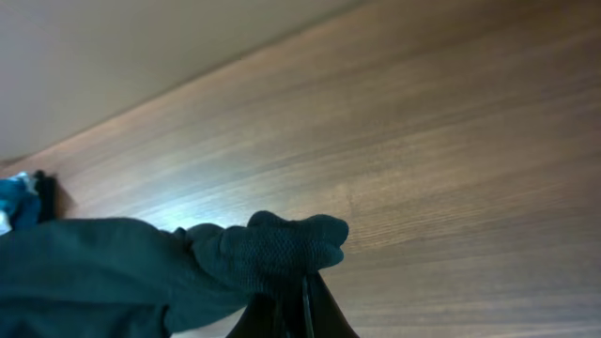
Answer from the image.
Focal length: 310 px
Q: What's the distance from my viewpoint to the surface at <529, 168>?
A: 37.3 centimeters.
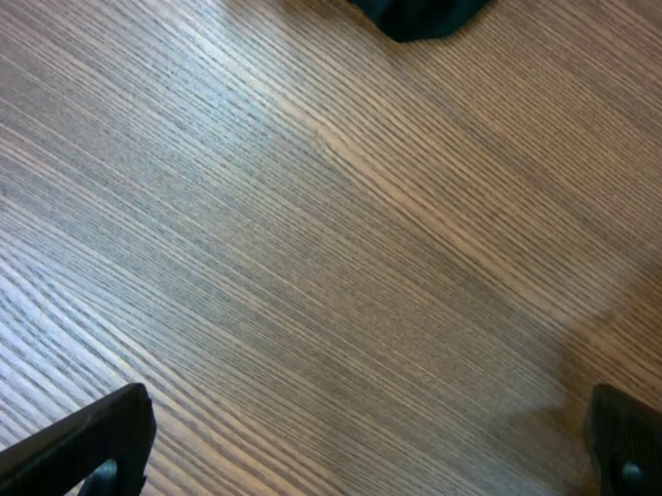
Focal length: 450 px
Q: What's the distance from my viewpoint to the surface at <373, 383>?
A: 21.0 centimeters.
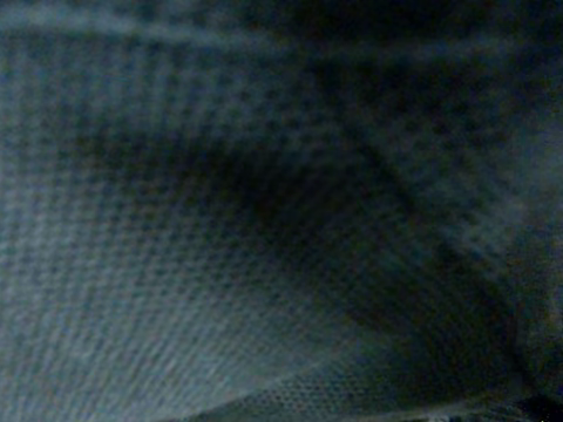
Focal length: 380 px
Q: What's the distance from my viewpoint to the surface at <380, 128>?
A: 7.6 centimeters.
